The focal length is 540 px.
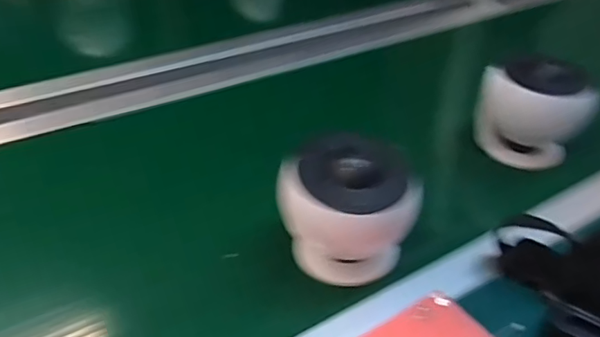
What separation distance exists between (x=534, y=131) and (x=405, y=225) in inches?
8.60

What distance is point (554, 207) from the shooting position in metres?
1.25

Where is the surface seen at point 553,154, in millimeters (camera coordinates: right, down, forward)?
(303, -17, 619)

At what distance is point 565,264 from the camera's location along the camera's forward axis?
47.5cm

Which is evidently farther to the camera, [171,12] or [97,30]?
[171,12]

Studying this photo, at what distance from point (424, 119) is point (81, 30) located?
736mm

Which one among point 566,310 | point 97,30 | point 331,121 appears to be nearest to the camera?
point 566,310

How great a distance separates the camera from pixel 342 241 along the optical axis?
1.471 feet

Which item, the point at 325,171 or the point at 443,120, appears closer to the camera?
the point at 325,171

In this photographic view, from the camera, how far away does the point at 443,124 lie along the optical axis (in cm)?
119.8

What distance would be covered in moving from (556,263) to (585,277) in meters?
0.03

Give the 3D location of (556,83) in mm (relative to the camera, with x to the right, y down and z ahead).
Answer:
(295, -98, 602)

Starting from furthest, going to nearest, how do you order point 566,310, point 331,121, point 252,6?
point 331,121
point 252,6
point 566,310

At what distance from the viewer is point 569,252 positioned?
0.47m

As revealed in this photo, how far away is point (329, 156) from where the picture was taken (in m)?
0.46

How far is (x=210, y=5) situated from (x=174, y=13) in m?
0.10

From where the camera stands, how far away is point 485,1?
3.373 feet

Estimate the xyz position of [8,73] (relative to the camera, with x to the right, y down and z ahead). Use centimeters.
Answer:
(-77.0, -24.9, 153.2)

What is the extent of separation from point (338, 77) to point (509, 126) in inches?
31.72

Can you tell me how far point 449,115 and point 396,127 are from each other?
163 mm

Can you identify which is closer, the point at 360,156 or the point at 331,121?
the point at 360,156

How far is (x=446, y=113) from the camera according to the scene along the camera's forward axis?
1.18 m

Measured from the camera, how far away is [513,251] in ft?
1.65
